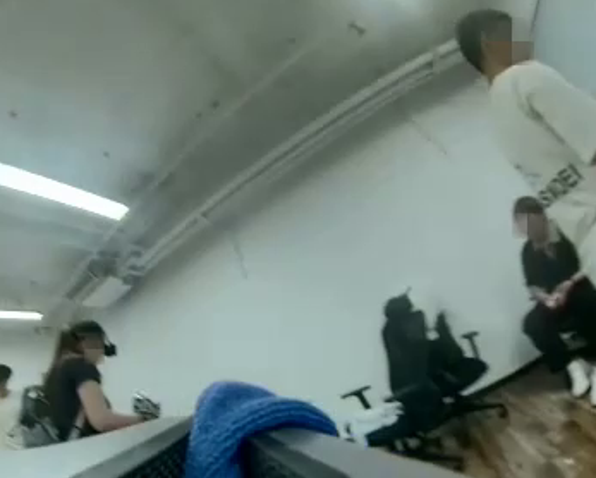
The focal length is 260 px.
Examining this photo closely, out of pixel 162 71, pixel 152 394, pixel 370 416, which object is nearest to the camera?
pixel 370 416

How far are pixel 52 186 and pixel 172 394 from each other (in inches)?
121.35

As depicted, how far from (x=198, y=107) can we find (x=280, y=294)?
7.868ft

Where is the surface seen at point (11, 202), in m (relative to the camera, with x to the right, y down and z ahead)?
(-3.176, -0.616, 1.824)

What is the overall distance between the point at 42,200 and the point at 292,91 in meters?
3.277

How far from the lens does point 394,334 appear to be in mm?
1939

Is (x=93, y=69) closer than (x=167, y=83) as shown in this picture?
Yes

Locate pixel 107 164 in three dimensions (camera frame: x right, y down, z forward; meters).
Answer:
(-2.165, -0.993, 2.507)

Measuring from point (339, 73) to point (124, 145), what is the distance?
2.655 metres

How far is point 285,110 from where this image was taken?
3.205m

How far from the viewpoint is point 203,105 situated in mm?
2848

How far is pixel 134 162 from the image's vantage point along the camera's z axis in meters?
2.761

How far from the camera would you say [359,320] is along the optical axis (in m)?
2.508

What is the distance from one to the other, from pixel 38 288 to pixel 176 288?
2.638 meters

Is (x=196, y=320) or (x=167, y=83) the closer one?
(x=167, y=83)

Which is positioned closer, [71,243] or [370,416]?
[370,416]

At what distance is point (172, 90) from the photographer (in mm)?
2470

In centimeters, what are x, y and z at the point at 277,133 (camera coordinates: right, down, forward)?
(-21.8, -135.9, 332.2)

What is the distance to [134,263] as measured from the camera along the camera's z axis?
3003mm

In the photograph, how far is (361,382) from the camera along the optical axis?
233.1 cm

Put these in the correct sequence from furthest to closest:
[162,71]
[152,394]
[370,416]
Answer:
[152,394] > [162,71] > [370,416]

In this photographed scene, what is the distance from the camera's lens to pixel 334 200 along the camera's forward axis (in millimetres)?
2953

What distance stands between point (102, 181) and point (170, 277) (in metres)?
1.678
